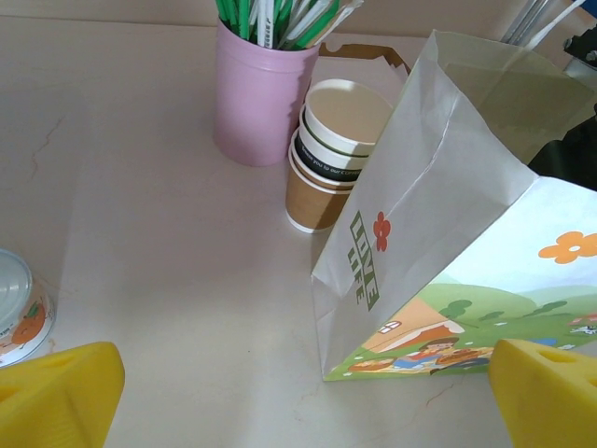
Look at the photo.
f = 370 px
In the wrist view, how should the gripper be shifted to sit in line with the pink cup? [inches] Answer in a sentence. The offset is 1.6 inches to the left and 1.6 inches up.
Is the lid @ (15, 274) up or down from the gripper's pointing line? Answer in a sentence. To aim directly at the lid @ (15, 274), the end effector must shift, in its own frame, down.
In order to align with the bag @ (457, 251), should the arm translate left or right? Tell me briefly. The bag? right.
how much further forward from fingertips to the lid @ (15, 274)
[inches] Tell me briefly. Approx. 6.1 inches.
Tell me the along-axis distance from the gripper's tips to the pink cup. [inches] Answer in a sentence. It's 12.7 inches.
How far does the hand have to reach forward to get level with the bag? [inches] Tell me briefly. Close to 2.6 inches.
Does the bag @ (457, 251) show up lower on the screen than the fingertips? No.
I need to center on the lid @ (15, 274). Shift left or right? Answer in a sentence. Pretty sure it's left.
